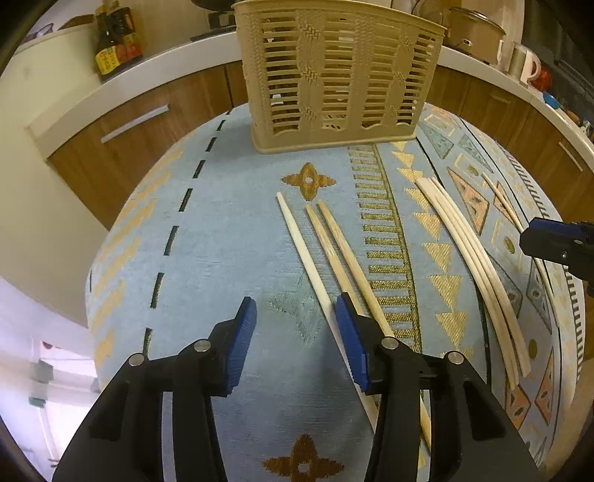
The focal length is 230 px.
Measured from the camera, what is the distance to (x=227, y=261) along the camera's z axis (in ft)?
0.485

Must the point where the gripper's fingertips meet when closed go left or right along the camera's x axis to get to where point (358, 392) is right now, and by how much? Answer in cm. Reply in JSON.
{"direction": "right", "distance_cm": 3.4}

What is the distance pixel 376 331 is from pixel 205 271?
0.113 meters

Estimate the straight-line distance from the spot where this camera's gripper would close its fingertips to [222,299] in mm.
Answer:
46

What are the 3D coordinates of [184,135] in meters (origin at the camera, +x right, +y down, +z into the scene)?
(-0.202, -0.199, 0.339)

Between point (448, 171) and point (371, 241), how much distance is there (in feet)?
0.457

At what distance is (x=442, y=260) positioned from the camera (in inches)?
5.65

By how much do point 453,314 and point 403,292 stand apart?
0.042 m

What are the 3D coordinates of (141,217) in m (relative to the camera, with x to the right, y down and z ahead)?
(-0.141, -0.026, 0.171)

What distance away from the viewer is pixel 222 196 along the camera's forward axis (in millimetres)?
178

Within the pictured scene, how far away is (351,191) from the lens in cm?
17.7

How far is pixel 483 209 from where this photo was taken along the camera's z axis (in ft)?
0.553

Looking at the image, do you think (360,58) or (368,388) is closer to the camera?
(368,388)

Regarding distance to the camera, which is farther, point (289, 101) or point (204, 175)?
point (204, 175)

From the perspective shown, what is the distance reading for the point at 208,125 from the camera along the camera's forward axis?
0.243m

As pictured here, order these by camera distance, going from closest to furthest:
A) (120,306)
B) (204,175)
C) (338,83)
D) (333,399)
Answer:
(333,399), (120,306), (338,83), (204,175)

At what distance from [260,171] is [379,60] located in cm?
14.7

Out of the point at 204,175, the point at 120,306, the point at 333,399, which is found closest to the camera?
the point at 333,399

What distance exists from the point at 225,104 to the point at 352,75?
26.2 cm

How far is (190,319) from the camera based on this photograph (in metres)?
0.127

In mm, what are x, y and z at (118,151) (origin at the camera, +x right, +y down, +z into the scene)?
(-333, -176, 300)

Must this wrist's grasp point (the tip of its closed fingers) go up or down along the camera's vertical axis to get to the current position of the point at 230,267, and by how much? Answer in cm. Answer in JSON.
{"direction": "up", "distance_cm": 2.1}

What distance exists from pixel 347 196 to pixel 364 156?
0.198 feet

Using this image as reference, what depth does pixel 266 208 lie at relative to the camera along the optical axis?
17.0 cm

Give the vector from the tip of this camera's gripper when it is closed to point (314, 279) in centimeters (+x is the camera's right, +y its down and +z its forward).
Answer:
(1.1, -1.4, 0.9)

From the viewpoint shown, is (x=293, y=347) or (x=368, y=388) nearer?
(x=368, y=388)

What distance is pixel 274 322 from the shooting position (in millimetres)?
127
